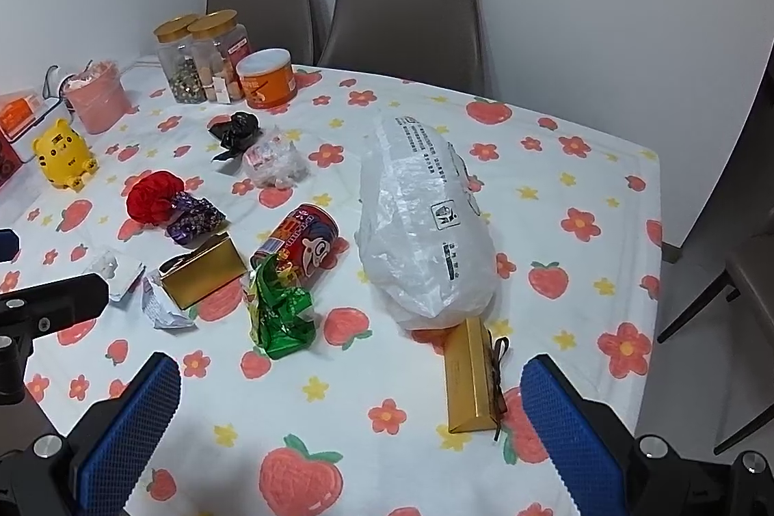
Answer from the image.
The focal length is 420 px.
Question: depth of the red cloth near (148, 199)
Reply in plain English.
Answer: The range from the camera to the red cloth near (148, 199) is 52.8 centimeters.

Question: Which is the far one, the orange can near (266, 72) or the strawberry-and-flower cloth near (311, 482)? Reply in plain English.
Answer: Comparing the orange can near (266, 72) with the strawberry-and-flower cloth near (311, 482), the object at greater depth is the orange can.

Question: Hey, how wide's the orange can near (266, 72)? Reply in plain English.
Answer: The physical width of the orange can near (266, 72) comes out to 9.3 centimeters.

Question: Calculate the distance from the red cloth near (148, 199) to the strawberry-and-flower cloth near (311, 482). Reply in plain English.
Answer: Between the red cloth near (148, 199) and the strawberry-and-flower cloth near (311, 482), the distance is 41.6 centimeters.

